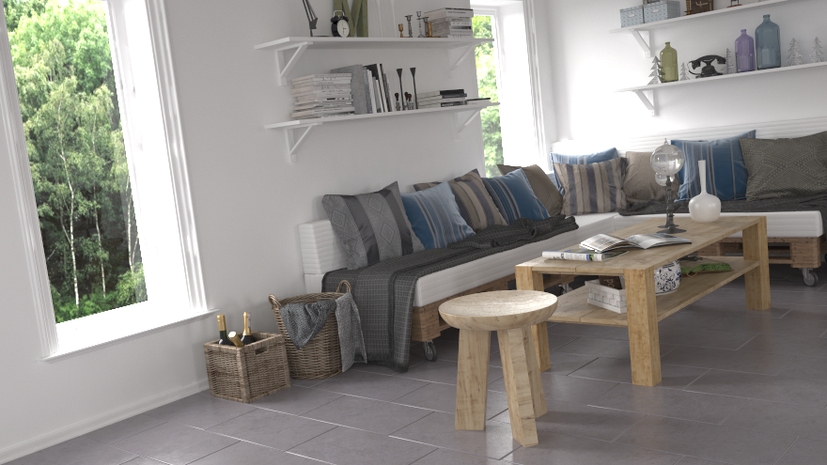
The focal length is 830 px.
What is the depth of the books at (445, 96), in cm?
524.6
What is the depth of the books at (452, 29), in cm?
531.0
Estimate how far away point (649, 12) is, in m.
5.684
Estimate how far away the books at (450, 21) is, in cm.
529.6
